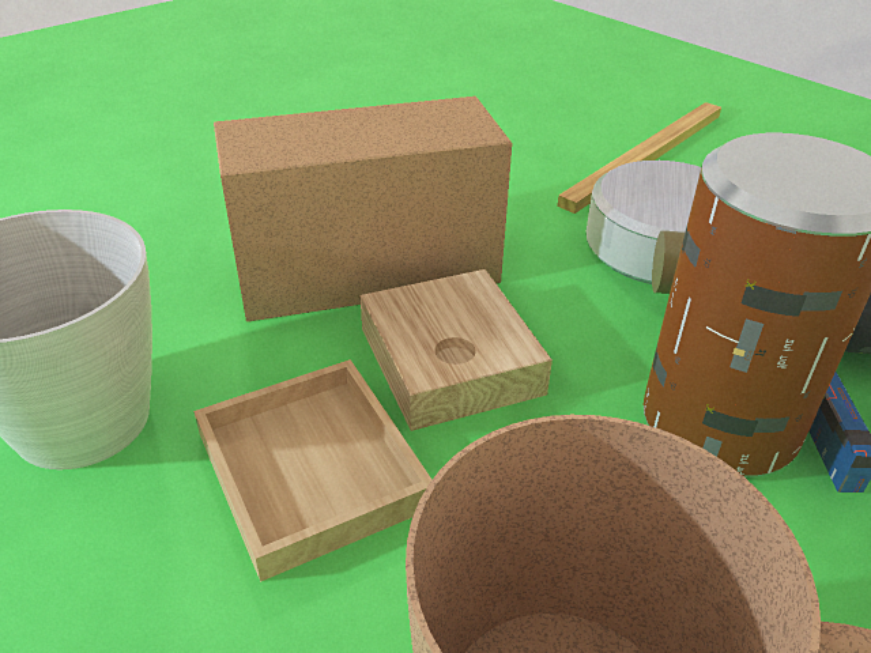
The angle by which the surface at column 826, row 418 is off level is 90 deg.
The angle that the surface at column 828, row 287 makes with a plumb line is 0 deg.
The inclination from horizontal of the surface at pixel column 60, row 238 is 83 deg.
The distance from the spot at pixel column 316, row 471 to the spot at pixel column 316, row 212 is 121 mm.
